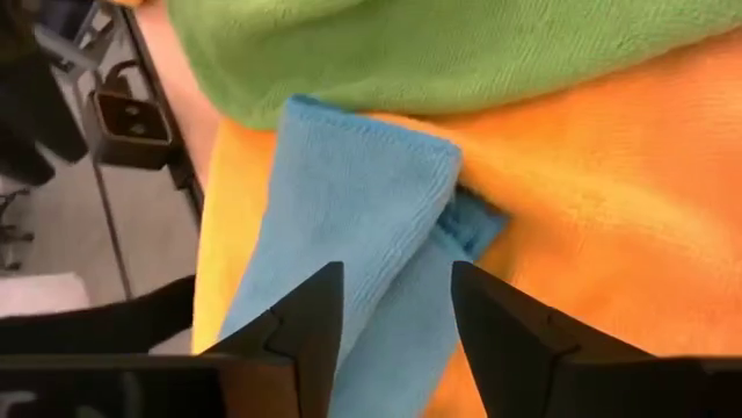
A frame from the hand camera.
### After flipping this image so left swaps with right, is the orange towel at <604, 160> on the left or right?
left

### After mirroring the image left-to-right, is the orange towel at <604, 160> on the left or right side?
left

